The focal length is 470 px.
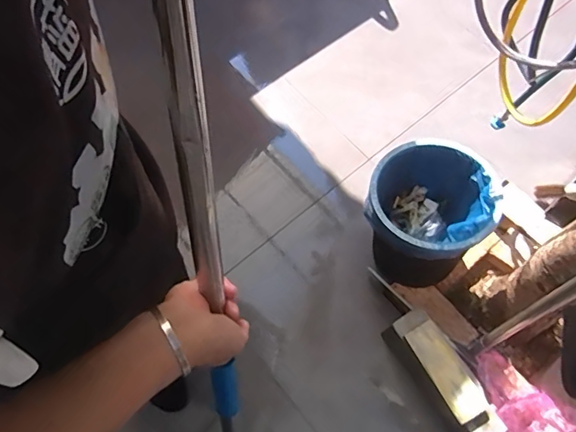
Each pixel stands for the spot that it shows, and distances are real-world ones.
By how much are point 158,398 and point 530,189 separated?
45.23 inches

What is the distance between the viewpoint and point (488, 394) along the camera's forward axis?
3.507 feet

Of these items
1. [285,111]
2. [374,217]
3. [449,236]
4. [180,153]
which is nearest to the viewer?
[180,153]

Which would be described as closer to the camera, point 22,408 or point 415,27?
point 22,408

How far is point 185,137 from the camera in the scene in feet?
1.09

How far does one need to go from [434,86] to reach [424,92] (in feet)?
0.12

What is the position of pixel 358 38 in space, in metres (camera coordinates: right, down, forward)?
(0.239, -0.607, 1.591)

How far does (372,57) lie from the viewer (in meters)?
1.57

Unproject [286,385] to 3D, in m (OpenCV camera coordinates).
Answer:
(-0.003, 0.423, 1.190)

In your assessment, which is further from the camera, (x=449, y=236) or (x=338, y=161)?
(x=338, y=161)

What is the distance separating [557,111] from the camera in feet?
2.92

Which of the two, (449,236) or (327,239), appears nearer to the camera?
(449,236)

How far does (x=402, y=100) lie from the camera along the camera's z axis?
149.4cm

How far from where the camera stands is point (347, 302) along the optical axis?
4.163 feet

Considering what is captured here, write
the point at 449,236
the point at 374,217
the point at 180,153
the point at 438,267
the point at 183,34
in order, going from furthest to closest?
the point at 438,267 → the point at 449,236 → the point at 374,217 → the point at 180,153 → the point at 183,34

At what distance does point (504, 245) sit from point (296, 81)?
79.5 cm

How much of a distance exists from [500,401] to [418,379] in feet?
0.61

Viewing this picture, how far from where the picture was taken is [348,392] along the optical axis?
1179 millimetres

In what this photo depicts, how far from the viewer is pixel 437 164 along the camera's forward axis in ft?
3.79

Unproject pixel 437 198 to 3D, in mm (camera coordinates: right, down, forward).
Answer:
(384, -47, 1215)

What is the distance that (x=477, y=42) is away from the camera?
1.57 metres

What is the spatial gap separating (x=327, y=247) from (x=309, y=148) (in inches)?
12.50

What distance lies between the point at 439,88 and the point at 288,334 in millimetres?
887
